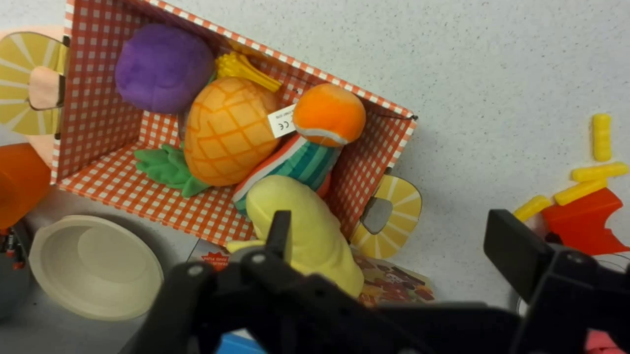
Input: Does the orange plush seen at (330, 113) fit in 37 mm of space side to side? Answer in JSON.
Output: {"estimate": false}
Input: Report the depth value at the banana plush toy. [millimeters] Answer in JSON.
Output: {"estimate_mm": 268}
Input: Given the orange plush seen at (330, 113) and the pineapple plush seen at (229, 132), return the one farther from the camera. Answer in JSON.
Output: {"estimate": "pineapple plush"}
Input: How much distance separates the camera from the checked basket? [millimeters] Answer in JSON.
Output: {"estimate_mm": 309}
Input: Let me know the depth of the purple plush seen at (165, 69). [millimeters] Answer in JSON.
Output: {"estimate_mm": 296}
